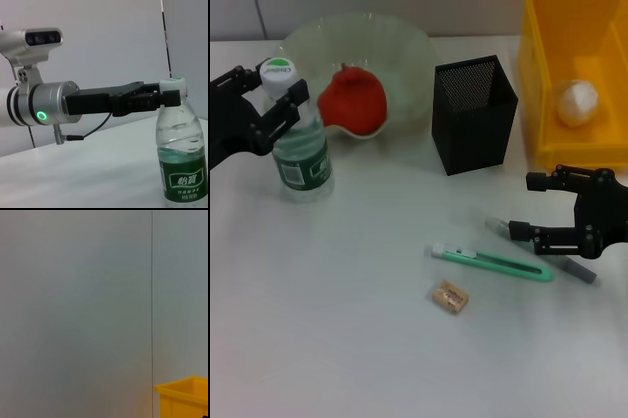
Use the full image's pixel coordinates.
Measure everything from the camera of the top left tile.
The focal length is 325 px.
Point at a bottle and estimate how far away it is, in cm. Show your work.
Pixel: (181, 155)
Edge pixels: (157, 151), (204, 145)
Apparent size = sqrt((204 - 157)**2 + (151 - 145)**2) = 47 px
Physical size ~ 5.7 cm
Distance from the camera = focal length * physical size / apparent size = 325 * 5.7 / 47 = 39.4 cm
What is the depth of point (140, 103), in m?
0.372
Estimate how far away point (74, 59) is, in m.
0.828
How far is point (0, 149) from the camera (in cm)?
81.8
